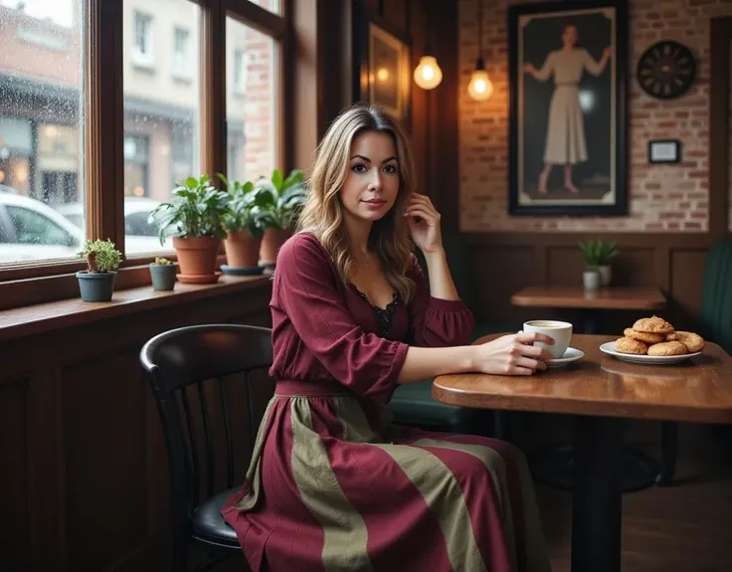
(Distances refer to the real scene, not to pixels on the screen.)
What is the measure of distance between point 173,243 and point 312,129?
1.37m

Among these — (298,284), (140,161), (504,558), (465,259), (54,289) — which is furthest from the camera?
(465,259)

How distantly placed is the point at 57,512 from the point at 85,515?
0.16 meters

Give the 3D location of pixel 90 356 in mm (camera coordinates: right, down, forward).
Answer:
(-751, 192, 2215)

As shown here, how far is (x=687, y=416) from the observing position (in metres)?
1.56

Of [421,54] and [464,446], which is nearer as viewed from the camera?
[464,446]

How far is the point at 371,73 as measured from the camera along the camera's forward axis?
447 cm

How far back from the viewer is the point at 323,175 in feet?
6.84

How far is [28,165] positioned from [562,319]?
3.59 meters

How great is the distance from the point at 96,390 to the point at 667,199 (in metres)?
4.20

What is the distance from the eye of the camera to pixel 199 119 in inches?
131

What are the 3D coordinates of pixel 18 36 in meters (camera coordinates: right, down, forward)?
(-0.96, -0.69, 2.25)

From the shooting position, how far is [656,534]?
3.27 meters

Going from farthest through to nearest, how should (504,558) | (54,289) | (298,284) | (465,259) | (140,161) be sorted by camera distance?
(465,259), (140,161), (54,289), (298,284), (504,558)

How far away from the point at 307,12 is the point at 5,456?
108 inches

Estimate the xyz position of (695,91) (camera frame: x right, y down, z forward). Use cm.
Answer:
(212, -126, 524)

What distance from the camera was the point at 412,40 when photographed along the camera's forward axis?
5.30m

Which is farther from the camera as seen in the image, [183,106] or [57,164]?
[183,106]

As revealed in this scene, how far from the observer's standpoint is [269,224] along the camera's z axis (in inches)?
129

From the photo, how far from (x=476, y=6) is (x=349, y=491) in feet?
15.2

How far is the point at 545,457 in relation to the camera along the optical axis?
14.1 feet

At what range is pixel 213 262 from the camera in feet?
9.57

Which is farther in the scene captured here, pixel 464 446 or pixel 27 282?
pixel 27 282
